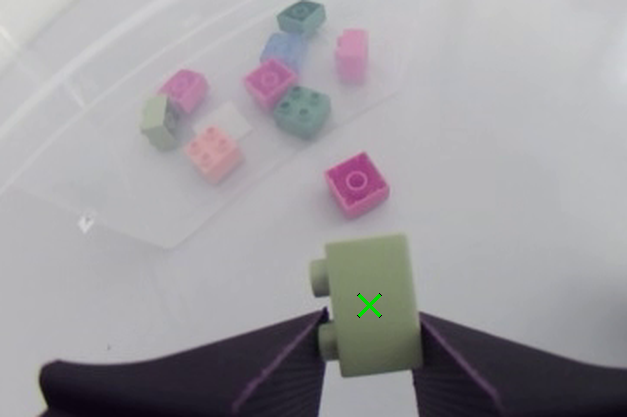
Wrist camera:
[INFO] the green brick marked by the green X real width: 2.0 cm.
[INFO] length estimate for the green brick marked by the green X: 3.3 cm.
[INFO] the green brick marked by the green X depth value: 9.0 cm.
